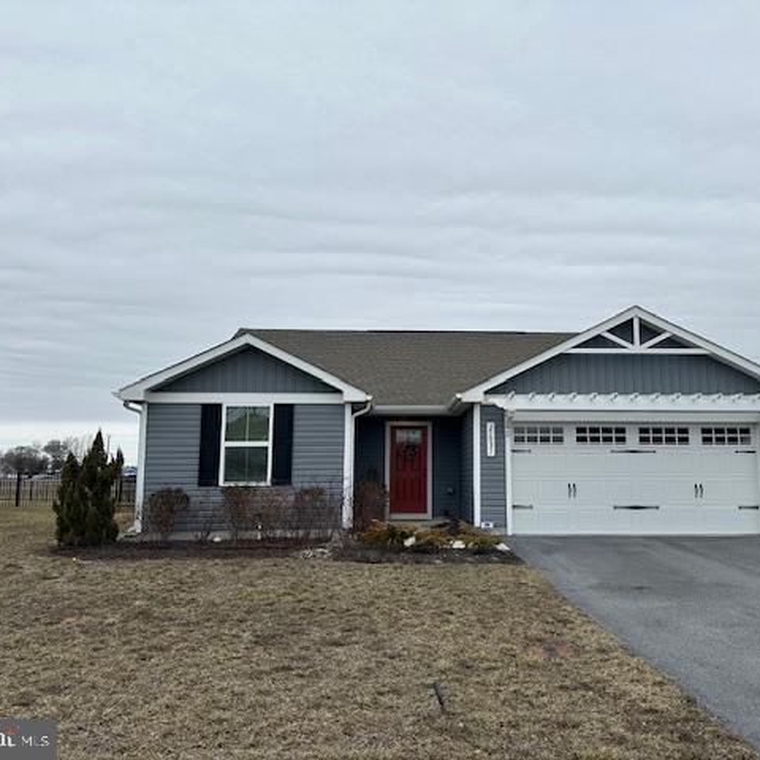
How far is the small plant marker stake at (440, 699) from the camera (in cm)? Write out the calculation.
Edge pixels: (435, 681), (444, 713)
Actual size ≈ 22.2 cm
Size in the image = sqrt((444 - 435)^2 + (713 - 681)^2) = 33 px
Focal length ≈ 670 px
Distance from the camera = focal length * actual size / size in the image = 670 * 22.2 / 33 = 450.7 cm
